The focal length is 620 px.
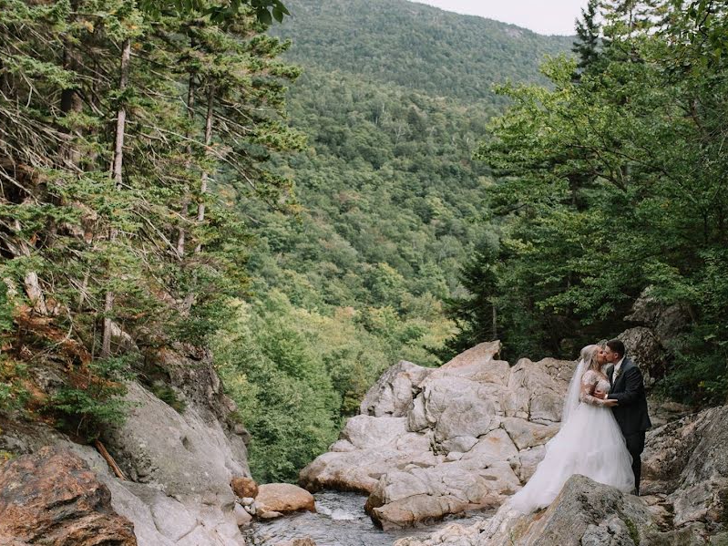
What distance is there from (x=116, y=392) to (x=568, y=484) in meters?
7.66

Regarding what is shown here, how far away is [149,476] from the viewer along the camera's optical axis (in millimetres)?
11179

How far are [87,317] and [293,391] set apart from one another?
1494 centimetres

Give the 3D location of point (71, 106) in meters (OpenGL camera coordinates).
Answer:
(-6.40, 3.65, -13.54)

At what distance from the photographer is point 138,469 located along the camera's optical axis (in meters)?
11.1

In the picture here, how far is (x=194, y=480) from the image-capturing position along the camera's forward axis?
1184 cm

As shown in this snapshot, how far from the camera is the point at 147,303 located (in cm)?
1221

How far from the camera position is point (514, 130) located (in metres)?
21.0

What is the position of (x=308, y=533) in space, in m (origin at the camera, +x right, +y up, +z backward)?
(-1.32, -6.19, -14.76)

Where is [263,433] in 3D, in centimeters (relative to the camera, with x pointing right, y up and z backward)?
(-378, -605, -2342)

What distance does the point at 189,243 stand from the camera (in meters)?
17.4

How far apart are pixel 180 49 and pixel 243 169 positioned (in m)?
3.79

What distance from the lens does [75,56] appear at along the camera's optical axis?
12918 millimetres

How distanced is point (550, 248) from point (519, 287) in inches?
170

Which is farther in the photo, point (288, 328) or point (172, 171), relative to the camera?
point (288, 328)

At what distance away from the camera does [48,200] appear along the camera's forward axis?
1291 cm

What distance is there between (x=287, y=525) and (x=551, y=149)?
13.2 metres

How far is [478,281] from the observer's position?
30745 mm

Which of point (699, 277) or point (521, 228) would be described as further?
point (521, 228)

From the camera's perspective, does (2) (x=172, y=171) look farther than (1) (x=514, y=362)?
No

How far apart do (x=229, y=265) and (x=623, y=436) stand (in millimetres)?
10574

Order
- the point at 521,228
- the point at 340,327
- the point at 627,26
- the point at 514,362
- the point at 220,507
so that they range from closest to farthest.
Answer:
1. the point at 220,507
2. the point at 627,26
3. the point at 521,228
4. the point at 514,362
5. the point at 340,327

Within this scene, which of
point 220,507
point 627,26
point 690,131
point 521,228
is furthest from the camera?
point 521,228
